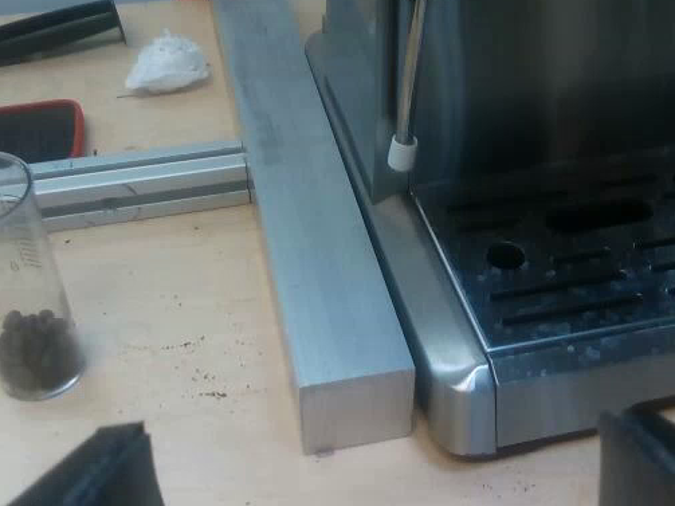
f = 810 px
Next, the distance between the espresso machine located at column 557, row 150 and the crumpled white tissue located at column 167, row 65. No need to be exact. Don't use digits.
twenty-eight centimetres

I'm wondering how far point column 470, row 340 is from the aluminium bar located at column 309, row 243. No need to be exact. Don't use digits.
ten centimetres

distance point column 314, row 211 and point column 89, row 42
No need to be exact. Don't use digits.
thirty-one centimetres

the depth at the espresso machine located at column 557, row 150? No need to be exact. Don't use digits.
forty-two centimetres

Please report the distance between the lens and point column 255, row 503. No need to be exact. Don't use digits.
thirty-five centimetres

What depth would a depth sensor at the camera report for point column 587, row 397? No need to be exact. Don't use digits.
thirty-five centimetres

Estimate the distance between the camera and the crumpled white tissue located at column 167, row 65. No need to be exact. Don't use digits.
fifty-seven centimetres

